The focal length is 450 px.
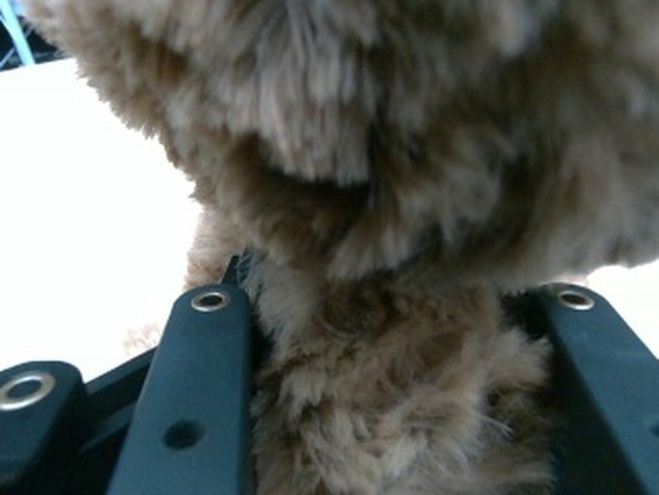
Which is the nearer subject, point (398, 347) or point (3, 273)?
point (398, 347)

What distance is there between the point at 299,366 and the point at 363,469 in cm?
1.8

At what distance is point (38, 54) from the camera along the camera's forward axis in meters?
1.819

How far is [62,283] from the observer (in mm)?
227

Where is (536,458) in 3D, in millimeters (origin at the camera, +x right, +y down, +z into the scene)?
(32, 33, 68)

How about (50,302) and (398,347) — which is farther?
(50,302)

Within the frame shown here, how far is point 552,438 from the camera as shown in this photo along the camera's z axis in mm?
68

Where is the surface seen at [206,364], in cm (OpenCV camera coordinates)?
(-1.7, 1.6, 6.4)

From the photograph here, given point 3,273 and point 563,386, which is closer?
point 563,386

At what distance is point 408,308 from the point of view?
0.233ft

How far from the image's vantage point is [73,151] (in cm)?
31.3

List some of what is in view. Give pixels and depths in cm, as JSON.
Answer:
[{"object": "bear", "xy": [400, 411], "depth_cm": 6.8}]

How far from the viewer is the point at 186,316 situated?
7.4 centimetres

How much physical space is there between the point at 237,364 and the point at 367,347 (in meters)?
0.020

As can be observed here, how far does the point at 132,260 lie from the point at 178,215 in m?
0.042

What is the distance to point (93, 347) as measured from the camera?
20.1 cm

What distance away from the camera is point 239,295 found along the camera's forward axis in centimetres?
8.0
